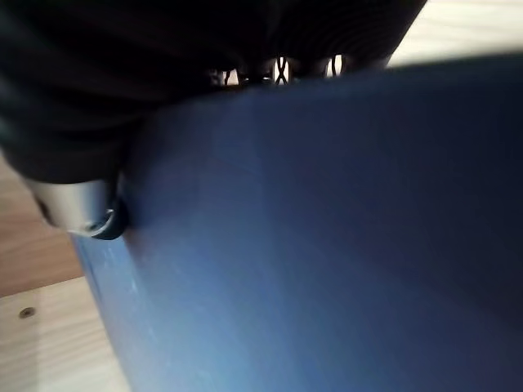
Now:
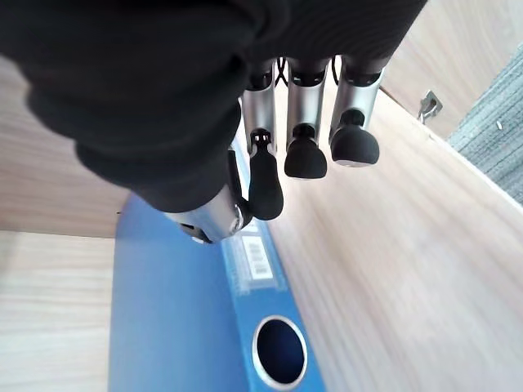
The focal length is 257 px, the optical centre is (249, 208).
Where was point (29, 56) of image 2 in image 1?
on the gripper
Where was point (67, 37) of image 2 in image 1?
on the gripper
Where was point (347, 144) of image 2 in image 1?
moved
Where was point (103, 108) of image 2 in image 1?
on the gripper
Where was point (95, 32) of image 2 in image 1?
on the gripper
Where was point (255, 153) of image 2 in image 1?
moved
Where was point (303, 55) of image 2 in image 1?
on the gripper
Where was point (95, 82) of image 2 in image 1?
on the gripper
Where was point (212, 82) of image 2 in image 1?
on the gripper
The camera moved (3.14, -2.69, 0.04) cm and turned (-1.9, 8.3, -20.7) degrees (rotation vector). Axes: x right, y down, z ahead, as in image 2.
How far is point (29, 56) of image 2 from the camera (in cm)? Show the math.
Same point in image 1: it moves with the camera, so can't triangulate
Depth by eye ≈ 4.4 cm
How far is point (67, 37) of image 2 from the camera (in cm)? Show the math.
Same point in image 1: it moves with the camera, so can't triangulate
Depth by eye ≈ 4.2 cm
